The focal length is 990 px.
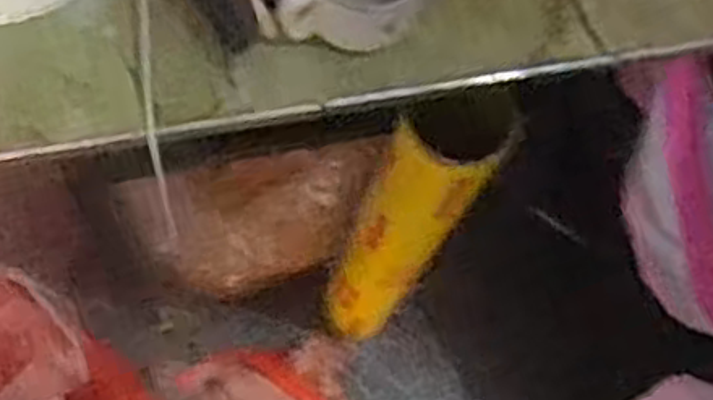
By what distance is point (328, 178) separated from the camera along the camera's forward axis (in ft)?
3.302

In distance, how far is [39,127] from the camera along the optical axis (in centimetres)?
58.1

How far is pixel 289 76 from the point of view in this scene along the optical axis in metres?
0.604

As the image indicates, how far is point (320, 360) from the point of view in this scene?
123.5cm

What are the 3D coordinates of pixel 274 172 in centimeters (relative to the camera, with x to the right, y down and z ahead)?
(-8.3, -2.7, 97.9)

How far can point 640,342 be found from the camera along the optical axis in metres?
1.241

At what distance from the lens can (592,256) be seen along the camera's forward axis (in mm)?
1239

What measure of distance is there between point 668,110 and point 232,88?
427 mm

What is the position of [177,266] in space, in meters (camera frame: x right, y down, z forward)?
(-0.185, 0.068, 1.003)

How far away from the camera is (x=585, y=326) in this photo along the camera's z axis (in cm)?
125.7

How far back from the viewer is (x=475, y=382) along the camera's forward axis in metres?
1.259

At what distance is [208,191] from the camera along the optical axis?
93.6 cm

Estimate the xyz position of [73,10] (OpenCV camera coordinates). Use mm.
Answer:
(-173, -116, 596)
